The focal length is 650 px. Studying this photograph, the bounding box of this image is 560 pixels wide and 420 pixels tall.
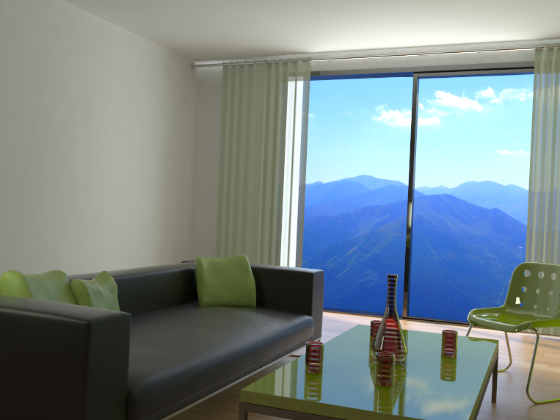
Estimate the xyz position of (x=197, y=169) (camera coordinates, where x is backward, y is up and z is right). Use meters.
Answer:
(-7.29, 0.45, -0.93)

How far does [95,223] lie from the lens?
5.72 meters

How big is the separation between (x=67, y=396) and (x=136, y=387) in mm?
309

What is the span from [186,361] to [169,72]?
4532mm

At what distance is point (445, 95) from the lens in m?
12.3

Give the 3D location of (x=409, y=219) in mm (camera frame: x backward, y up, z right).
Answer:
(-6437, -98, 1270)

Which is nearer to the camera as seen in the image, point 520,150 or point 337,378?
point 337,378

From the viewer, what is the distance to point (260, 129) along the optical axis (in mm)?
6871

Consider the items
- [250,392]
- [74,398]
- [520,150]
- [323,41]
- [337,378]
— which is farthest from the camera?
[520,150]

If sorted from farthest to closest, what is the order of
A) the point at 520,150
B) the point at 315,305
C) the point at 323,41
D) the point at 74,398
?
the point at 520,150
the point at 323,41
the point at 315,305
the point at 74,398

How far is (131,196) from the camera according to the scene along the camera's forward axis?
6.20 meters

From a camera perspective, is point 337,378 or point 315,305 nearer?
point 337,378

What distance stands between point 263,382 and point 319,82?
10556 mm

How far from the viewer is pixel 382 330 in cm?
297

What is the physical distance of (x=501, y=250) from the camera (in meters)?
12.0

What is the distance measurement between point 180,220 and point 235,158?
2.97 ft

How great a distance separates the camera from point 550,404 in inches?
144

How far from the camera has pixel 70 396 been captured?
2170 mm

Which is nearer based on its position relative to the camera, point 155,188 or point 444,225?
point 155,188

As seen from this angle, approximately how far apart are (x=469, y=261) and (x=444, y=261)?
1.47ft

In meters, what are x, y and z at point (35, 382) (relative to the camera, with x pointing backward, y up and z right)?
(-2.22, -0.60, -0.84)

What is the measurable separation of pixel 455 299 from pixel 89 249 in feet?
27.4

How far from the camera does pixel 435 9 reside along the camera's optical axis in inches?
202
